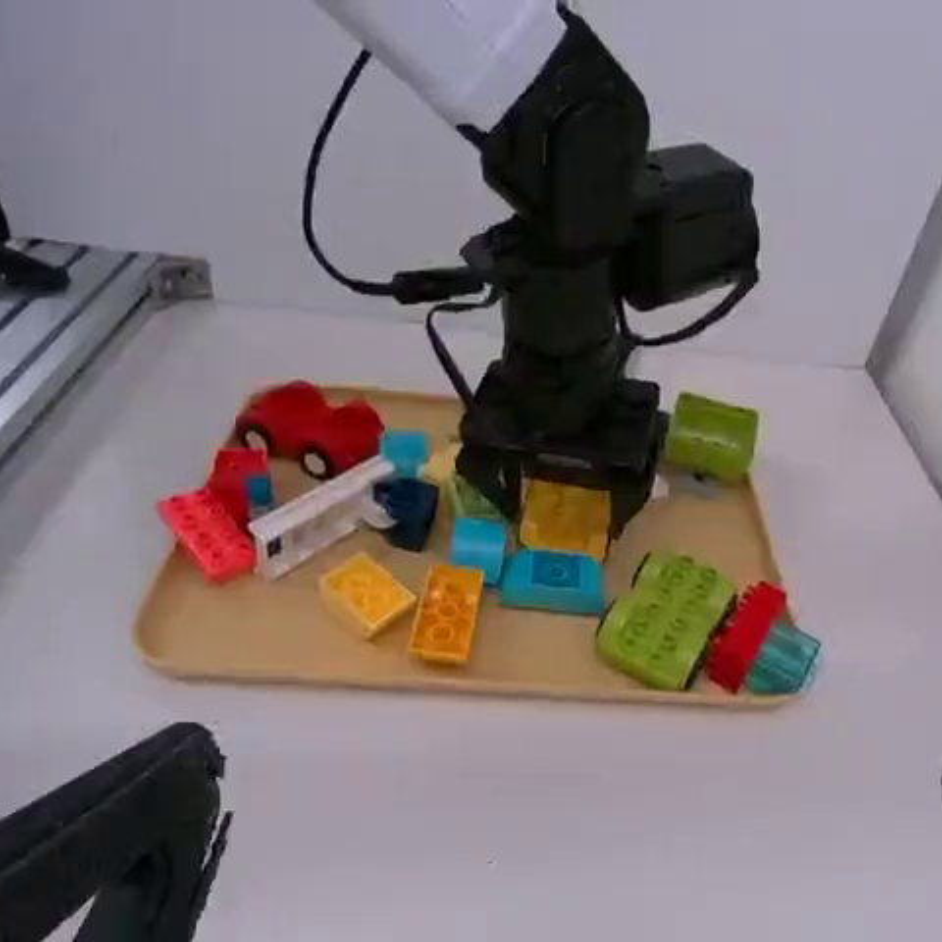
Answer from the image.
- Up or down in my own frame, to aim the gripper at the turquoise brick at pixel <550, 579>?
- Move the gripper down.
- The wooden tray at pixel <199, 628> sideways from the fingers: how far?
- 22cm to the left, more or less.
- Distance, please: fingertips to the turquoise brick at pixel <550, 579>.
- Approximately 37cm.
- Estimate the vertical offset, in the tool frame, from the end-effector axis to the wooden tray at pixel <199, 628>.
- Move the gripper 19cm down.
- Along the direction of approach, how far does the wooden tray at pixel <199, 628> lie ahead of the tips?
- 27cm ahead.
